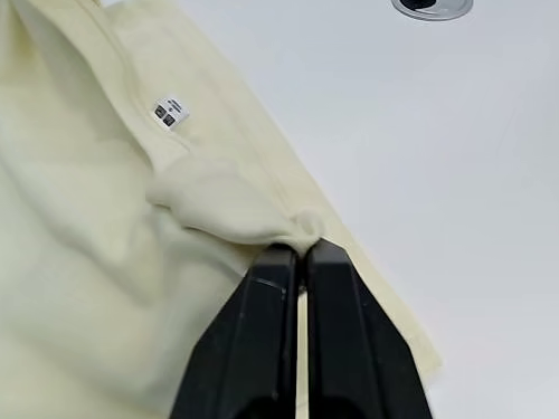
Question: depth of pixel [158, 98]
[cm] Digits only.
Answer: 20.4

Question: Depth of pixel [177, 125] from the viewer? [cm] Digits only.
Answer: 19.4

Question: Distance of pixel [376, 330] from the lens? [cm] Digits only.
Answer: 6.3

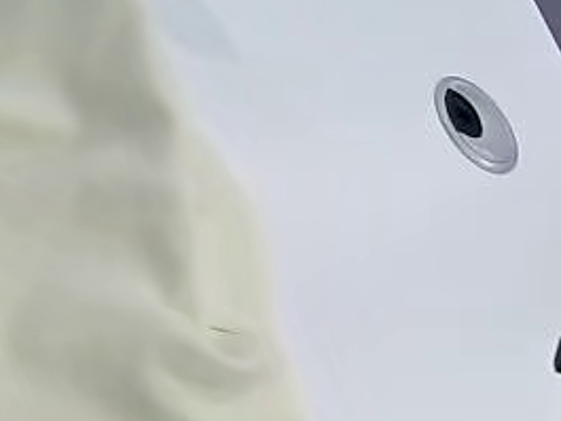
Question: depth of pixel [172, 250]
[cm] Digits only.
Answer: 18.3

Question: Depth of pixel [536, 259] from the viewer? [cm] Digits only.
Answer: 30.7

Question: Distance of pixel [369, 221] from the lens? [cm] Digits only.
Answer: 25.5

